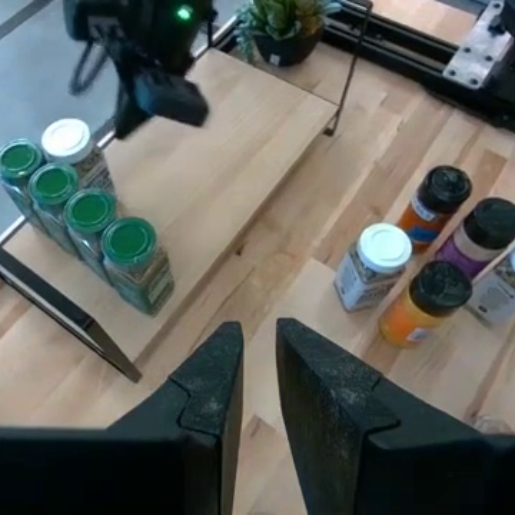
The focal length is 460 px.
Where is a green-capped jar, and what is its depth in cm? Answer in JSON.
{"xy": [136, 262], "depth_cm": 36.0}
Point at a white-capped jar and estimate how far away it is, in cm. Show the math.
Position in the image: (371, 269)
Opposite edges: (349, 251), (393, 283)
Size in the image = √((393 − 349)² + (283 − 251)²) = 54 px
Real size ≈ 4.9 cm
Distance from the camera = focal length × real size / size in the image = 460 × 4.9 / 54 = 41.7 cm
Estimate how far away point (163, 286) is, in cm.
42.7
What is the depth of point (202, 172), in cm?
53.0
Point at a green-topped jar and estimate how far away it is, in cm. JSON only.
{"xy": [90, 213], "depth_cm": 38.2}
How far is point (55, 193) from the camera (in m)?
0.390
